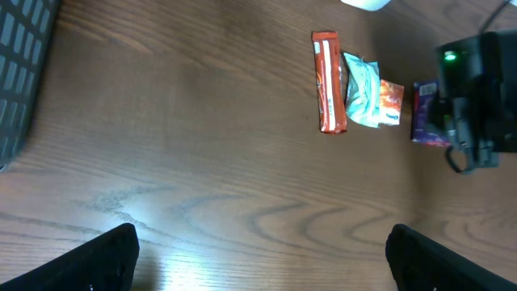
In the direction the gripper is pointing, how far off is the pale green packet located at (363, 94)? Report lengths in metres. 0.376 metres
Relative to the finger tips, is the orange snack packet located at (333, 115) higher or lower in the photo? higher
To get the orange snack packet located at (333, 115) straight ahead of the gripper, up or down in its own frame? down
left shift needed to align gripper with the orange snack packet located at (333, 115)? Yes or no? no
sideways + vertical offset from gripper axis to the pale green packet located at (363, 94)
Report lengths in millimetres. right: 179 millimetres / down: 46 millimetres
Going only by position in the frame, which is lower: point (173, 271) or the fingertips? point (173, 271)
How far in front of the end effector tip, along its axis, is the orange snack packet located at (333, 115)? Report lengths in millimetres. 354 millimetres
